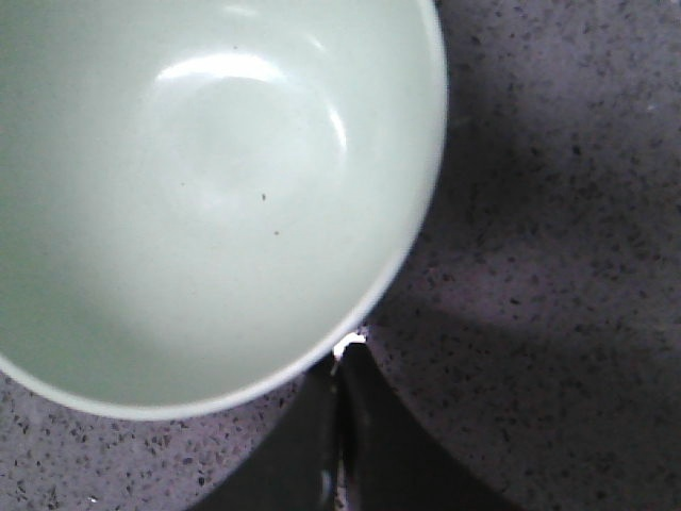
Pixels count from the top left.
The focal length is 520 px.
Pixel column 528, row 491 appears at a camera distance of 15cm.
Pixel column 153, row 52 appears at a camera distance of 16cm.
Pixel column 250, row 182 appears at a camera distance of 17cm.
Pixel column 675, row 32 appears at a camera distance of 15cm.
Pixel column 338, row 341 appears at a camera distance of 11cm.
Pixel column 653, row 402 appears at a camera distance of 14cm.
